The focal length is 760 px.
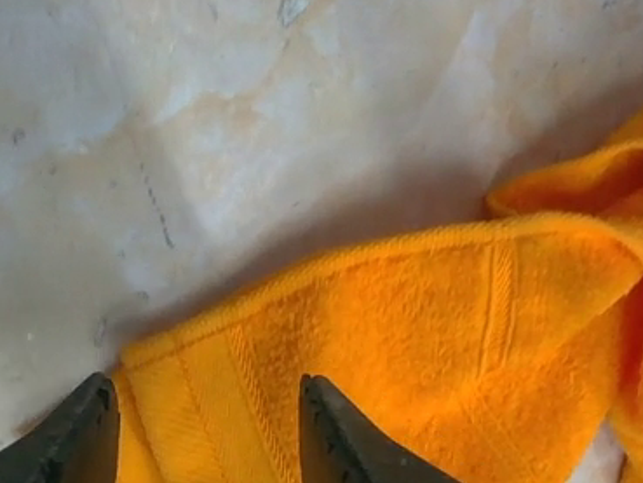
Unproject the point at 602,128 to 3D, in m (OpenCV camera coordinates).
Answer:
(0.082, -0.033, 0.243)

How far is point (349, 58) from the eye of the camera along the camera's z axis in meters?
0.186

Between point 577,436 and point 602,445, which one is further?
point 602,445

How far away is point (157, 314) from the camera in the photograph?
0.177 metres

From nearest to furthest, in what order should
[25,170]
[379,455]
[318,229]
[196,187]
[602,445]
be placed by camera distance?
[379,455] < [25,170] < [196,187] < [318,229] < [602,445]

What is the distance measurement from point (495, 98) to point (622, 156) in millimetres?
39

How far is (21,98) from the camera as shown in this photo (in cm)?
14.6

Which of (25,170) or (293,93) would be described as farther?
(293,93)

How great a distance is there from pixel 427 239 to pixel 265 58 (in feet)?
0.193

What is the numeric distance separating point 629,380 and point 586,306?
48 mm

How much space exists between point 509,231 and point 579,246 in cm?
2.3

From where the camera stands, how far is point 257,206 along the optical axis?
18.4cm

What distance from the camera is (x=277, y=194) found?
18.6 cm

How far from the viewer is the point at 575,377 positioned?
236mm

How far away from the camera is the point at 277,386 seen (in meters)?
0.184

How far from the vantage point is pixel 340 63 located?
0.185 m

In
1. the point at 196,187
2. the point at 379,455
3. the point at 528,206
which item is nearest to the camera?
the point at 379,455

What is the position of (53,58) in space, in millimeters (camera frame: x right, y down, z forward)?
(-54, -37, 147)

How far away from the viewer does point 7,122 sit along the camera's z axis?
0.146m

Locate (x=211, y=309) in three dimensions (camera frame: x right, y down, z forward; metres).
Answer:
(-0.026, 0.016, 0.176)

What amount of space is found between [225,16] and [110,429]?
0.300ft

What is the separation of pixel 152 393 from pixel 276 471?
0.040 metres

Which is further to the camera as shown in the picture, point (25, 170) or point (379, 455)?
point (25, 170)
